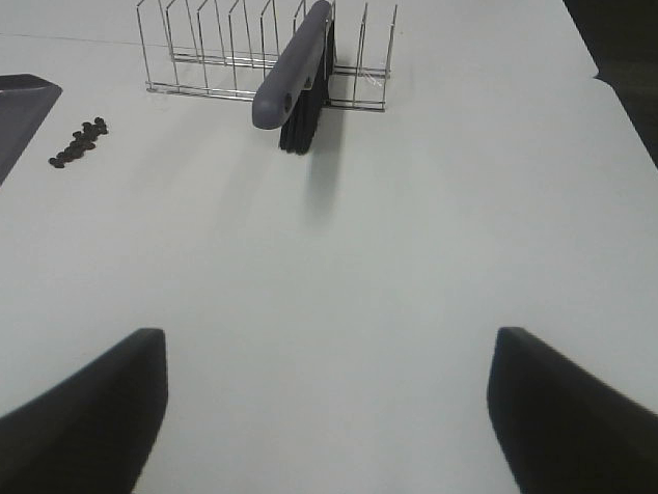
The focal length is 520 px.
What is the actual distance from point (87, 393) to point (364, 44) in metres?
0.739

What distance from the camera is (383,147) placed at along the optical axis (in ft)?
1.924

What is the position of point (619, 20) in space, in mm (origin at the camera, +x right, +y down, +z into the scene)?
(1374, -1075, 2444)

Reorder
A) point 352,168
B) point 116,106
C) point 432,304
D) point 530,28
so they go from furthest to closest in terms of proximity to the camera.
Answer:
1. point 530,28
2. point 116,106
3. point 352,168
4. point 432,304

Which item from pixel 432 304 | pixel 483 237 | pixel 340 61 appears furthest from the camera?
pixel 340 61

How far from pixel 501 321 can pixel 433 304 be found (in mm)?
56

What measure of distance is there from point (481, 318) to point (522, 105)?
340mm

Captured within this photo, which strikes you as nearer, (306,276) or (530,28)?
(306,276)

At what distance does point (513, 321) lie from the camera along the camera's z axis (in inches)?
17.02

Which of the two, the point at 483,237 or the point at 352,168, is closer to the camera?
the point at 483,237

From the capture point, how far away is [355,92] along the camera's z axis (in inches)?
26.03

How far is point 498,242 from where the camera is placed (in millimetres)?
491

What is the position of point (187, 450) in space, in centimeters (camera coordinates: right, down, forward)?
(-9.5, 13.7, 35.7)

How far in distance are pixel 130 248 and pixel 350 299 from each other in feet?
0.678

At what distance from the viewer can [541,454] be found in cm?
10.0

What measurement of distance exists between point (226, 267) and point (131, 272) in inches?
3.22

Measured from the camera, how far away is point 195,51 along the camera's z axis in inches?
28.32

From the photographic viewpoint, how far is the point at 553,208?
524 mm

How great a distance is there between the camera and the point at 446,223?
506 millimetres

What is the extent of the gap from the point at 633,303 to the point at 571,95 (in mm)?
329

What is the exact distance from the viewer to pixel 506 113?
0.635m

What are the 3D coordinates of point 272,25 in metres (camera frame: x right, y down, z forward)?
(-0.086, -0.337, 0.781)

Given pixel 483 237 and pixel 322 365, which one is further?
pixel 483 237
